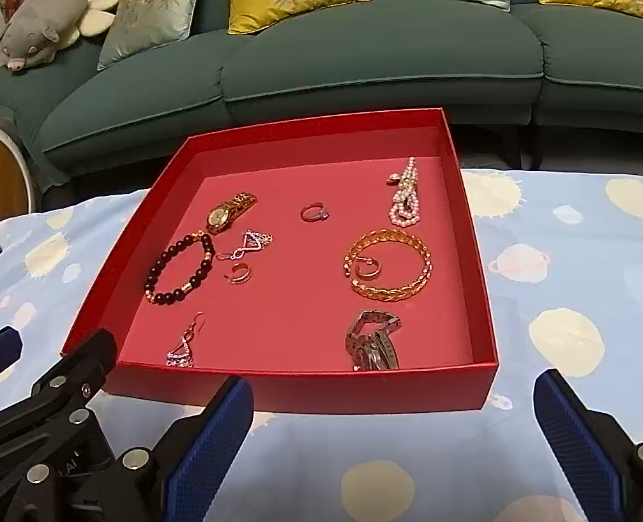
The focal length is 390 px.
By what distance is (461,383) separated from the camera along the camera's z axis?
0.506 ft

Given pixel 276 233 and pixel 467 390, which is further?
pixel 276 233

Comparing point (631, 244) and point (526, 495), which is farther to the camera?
point (631, 244)

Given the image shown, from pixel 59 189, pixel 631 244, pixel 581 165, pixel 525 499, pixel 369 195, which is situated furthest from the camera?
pixel 59 189

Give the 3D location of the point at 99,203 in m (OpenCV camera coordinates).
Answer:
(-0.263, -0.066, 0.407)

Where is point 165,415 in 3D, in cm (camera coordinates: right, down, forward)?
(-9.7, 9.1, 21.2)

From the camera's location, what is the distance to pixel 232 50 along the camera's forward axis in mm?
864

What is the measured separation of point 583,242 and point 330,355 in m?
0.192

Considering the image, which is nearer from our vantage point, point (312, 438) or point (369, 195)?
point (312, 438)

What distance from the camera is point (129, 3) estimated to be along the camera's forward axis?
41.37 inches

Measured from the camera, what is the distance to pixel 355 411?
0.187 metres

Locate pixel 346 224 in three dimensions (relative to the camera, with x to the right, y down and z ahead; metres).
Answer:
(0.018, -0.027, 0.294)

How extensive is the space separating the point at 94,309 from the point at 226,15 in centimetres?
120.5

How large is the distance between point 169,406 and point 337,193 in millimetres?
208

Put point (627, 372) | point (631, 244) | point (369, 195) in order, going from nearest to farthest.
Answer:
1. point (627, 372)
2. point (631, 244)
3. point (369, 195)

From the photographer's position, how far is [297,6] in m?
0.939

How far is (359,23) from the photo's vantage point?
2.590ft

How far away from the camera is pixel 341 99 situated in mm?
768

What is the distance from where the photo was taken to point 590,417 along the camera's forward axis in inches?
2.85

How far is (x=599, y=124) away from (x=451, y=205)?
73.6 cm

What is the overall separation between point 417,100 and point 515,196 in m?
0.545

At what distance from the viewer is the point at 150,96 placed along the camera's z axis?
0.854 meters

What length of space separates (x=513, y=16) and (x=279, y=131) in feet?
2.518
